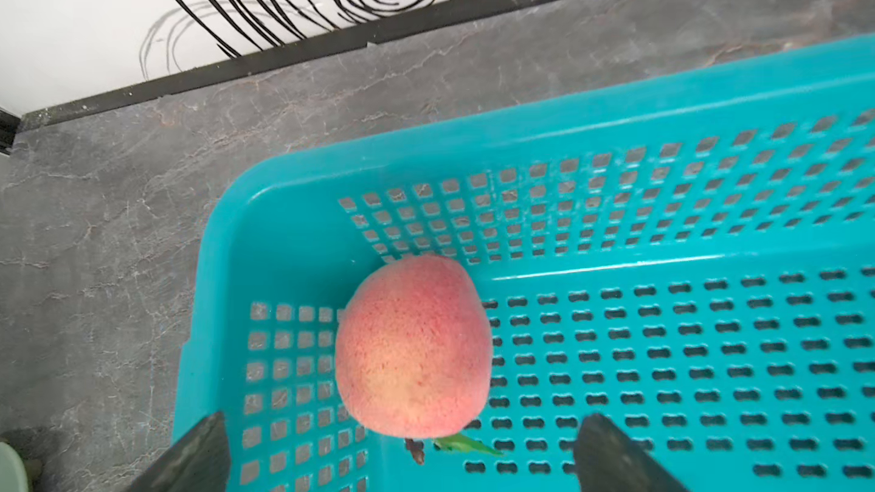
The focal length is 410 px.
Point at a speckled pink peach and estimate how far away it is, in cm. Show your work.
Location: (413, 343)
Opposite edges: (335, 346), (491, 346)
Span in pixels = 491 - 335 = 156 px
Actual span ≈ 6.3 cm
Distance from the camera = focal length * actual span / span in pixels = 410 * 6.3 / 156 = 16.6 cm
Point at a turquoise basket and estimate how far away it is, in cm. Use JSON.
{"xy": [714, 236], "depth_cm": 18.7}
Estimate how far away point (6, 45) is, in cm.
34.6
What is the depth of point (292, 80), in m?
0.306
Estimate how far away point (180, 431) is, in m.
0.138
